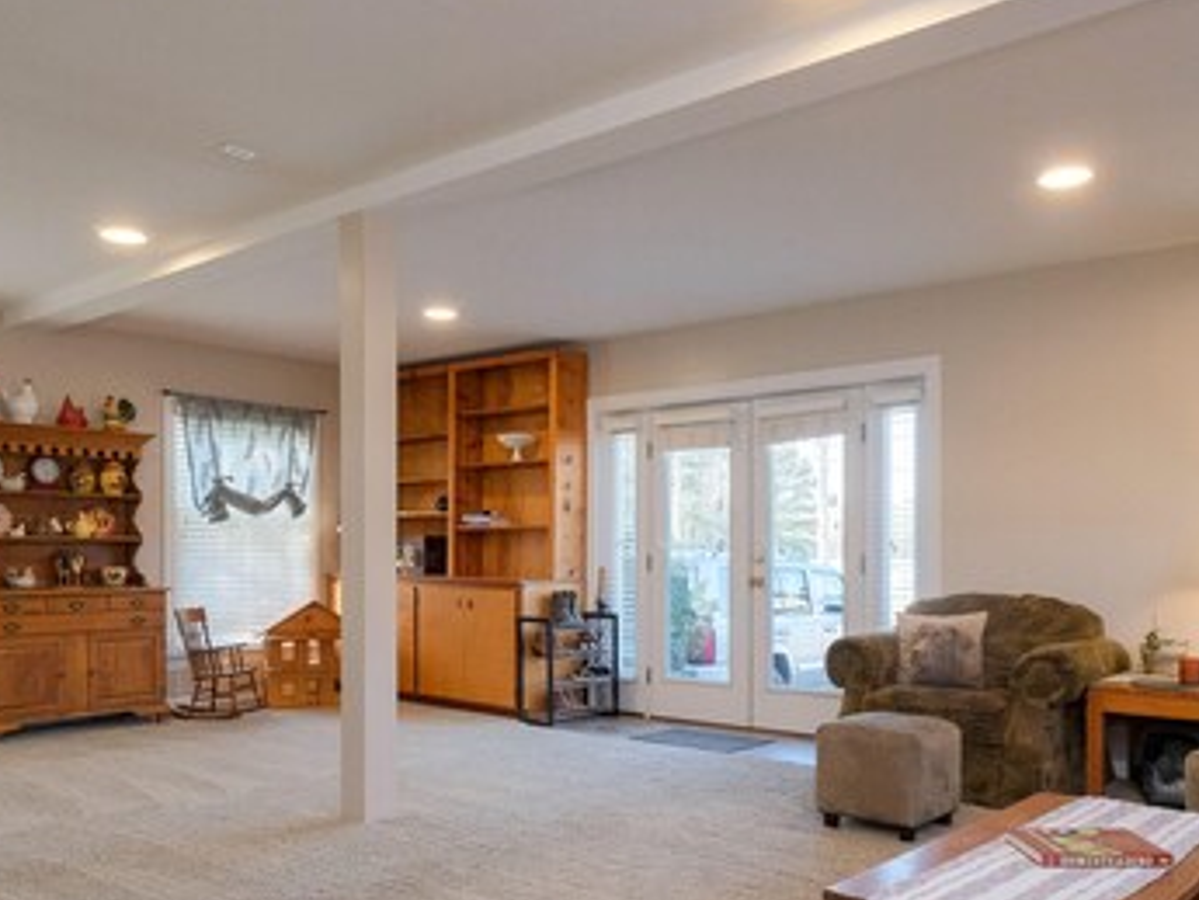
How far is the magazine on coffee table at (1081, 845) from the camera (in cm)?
262.5
